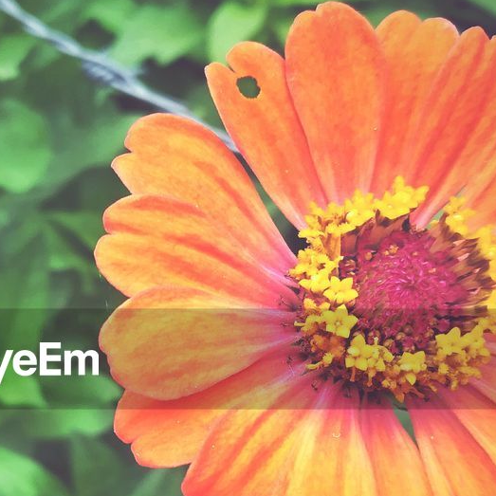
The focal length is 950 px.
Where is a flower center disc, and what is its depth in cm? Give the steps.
Pixel: (397, 294)
Edge pixels: (303, 236), (489, 353)
Apparent span = sqrt((489 - 303)^2 + (353 - 236)^2) = 220 px
True span ≈ 2.5 cm
Depth = focal length * true span / apparent span = 950 * 2.5 / 220 = 10.8 cm
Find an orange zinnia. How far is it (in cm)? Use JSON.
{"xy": [392, 309], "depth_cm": 10.7}
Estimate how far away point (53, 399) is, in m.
0.186
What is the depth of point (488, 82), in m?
0.104
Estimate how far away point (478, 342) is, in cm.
10.7
